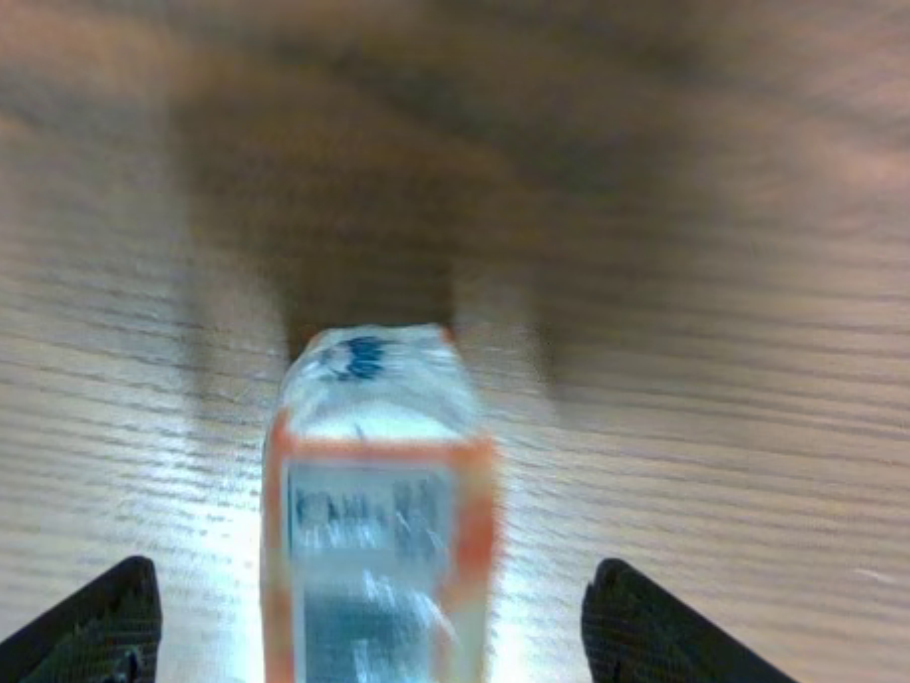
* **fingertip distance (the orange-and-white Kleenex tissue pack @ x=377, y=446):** 3.0 centimeters
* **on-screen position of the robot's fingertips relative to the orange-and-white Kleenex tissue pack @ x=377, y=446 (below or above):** below
